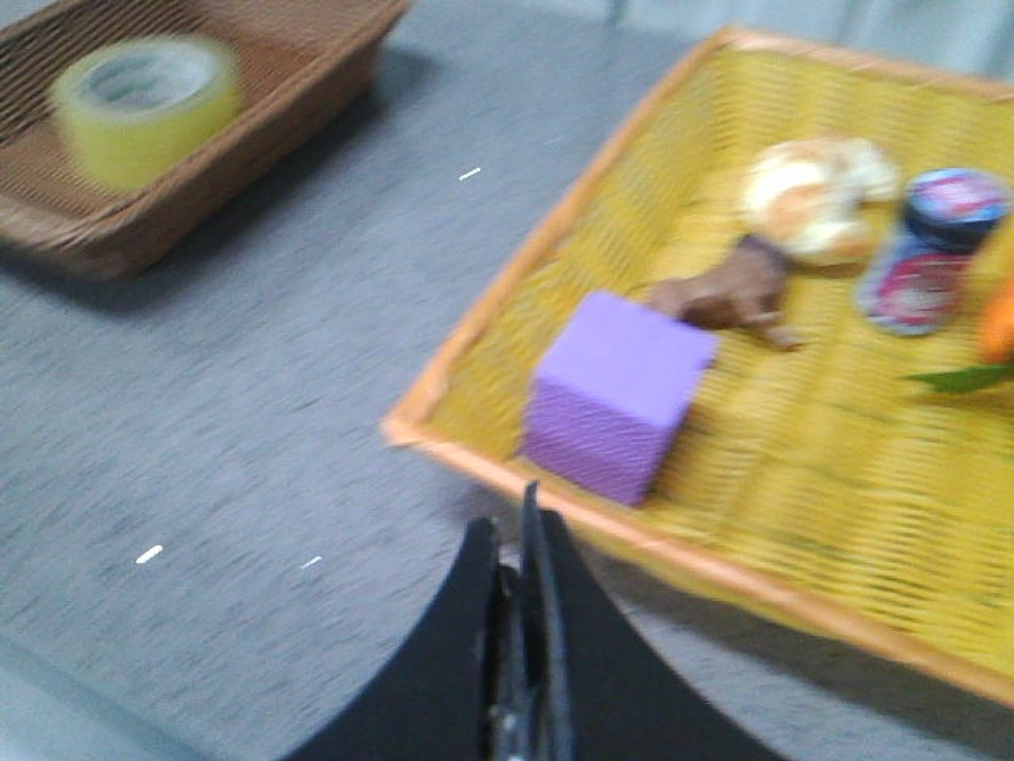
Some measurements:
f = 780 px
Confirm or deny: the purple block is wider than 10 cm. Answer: No
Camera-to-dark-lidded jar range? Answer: Looks like 41.1 cm.
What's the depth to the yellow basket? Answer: Close to 36.2 cm.
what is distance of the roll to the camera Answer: 54.4 cm.
